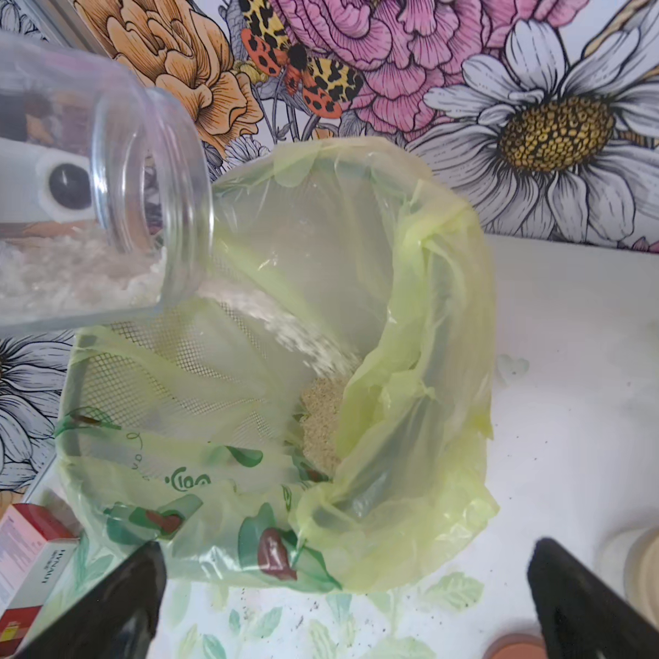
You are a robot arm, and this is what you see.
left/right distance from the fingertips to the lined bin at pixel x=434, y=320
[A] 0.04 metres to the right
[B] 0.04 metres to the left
A
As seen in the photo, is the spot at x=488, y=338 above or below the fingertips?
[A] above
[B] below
A
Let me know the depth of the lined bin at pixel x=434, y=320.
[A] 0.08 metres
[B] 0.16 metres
B
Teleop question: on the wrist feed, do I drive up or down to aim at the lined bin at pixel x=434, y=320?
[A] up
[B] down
A
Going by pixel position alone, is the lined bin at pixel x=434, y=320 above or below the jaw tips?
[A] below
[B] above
B
